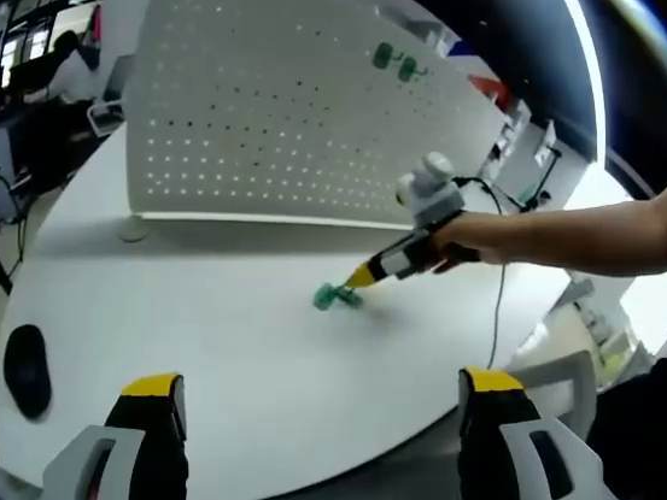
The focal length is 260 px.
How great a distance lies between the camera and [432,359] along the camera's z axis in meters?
0.324

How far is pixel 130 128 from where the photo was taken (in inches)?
8.72

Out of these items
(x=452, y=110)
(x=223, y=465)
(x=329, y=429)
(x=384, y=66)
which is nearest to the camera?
(x=223, y=465)

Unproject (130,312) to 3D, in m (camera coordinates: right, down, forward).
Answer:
(-0.221, 0.068, 0.211)

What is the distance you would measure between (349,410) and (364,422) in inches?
0.88

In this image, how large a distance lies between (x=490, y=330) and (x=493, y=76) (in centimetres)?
475.8

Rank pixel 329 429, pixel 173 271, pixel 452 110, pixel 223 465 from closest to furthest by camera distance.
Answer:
pixel 223 465
pixel 329 429
pixel 173 271
pixel 452 110

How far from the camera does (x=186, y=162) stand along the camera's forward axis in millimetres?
294

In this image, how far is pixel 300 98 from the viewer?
0.301m

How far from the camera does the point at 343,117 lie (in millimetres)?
346

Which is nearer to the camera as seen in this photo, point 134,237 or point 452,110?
point 134,237

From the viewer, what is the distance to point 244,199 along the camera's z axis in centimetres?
37.8

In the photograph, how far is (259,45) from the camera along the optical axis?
0.227 meters

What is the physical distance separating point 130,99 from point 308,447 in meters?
0.431

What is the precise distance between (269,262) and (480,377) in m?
0.311

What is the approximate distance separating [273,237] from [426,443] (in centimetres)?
36.6

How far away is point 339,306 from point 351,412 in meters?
0.146

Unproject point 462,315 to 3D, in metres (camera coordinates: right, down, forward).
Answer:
(0.243, 0.120, 0.428)

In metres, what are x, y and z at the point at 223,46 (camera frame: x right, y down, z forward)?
(-0.124, -0.242, 0.210)

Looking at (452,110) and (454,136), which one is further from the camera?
(454,136)

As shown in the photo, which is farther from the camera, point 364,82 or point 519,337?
point 519,337

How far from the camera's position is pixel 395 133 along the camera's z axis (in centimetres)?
40.0

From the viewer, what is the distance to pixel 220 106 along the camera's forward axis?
0.264 m
